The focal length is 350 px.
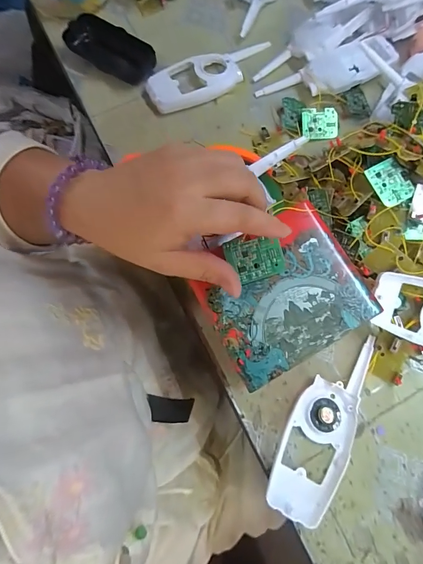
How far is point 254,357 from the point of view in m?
0.252

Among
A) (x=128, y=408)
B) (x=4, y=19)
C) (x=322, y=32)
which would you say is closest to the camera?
(x=128, y=408)

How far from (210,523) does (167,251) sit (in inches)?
14.53

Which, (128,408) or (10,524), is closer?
(10,524)

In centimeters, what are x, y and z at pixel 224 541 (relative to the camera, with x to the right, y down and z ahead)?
(2.2, 32.6, 46.7)

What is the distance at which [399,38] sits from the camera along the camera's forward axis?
39.1cm

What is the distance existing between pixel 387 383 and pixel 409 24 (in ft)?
1.375

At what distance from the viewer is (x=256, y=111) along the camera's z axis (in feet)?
1.324

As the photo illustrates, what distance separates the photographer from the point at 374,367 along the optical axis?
0.327m

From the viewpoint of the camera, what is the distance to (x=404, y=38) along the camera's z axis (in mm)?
390

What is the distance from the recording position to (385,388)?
12.75 inches

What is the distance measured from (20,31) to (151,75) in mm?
420

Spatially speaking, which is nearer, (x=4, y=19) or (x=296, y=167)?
(x=296, y=167)

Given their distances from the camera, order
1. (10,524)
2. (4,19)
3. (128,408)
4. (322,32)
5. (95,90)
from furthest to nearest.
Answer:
(4,19)
(95,90)
(322,32)
(128,408)
(10,524)

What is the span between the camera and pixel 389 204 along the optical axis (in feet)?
1.001

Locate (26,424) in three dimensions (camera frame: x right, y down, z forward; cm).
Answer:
(-11.2, 8.7, 24.0)

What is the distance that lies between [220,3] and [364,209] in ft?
1.162

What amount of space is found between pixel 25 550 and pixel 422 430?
0.313 metres

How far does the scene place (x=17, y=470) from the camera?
219 millimetres

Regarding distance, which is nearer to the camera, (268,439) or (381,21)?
(268,439)

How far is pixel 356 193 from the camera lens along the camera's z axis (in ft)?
1.056

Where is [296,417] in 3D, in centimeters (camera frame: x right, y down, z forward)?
(7.9, 12.2, 31.9)

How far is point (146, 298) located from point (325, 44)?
370 millimetres
